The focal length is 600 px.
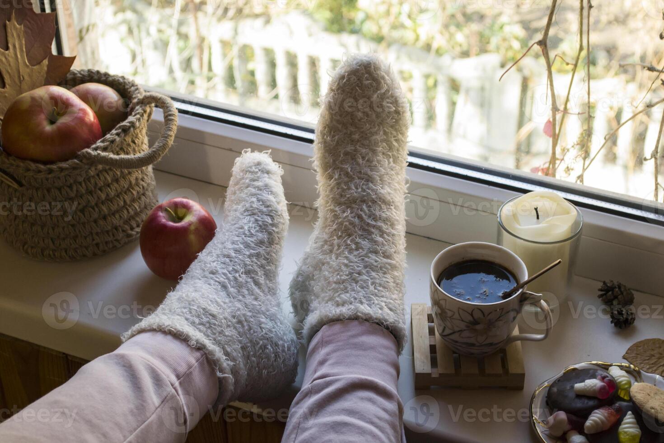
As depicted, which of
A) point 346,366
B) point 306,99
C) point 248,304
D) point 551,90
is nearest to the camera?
point 346,366

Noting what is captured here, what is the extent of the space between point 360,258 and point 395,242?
5cm

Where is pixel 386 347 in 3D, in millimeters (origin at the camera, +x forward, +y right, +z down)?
(536, 49, 112)

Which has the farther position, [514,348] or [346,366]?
[514,348]

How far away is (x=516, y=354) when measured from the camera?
1.96 ft

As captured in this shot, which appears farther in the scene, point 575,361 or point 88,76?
point 88,76

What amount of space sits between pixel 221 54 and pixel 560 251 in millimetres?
541

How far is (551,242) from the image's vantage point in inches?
24.1

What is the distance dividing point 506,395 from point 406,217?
0.27 metres

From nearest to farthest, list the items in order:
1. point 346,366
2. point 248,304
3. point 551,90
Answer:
point 346,366
point 248,304
point 551,90

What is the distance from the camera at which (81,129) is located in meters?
0.64

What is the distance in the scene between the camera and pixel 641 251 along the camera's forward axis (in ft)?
2.25

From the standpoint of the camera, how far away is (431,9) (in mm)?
714

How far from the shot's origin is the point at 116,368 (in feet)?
1.56

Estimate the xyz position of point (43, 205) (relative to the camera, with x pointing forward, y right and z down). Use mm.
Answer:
(654, -314, -17)

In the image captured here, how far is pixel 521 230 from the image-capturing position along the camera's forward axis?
626 millimetres

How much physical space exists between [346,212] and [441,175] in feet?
0.62

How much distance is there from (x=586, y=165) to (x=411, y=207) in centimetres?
22

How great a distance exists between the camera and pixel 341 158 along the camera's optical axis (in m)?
0.68

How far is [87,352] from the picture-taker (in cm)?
71

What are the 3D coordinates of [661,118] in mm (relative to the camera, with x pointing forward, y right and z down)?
(670, 366, -115)

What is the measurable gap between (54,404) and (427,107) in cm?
55

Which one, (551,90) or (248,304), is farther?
(551,90)
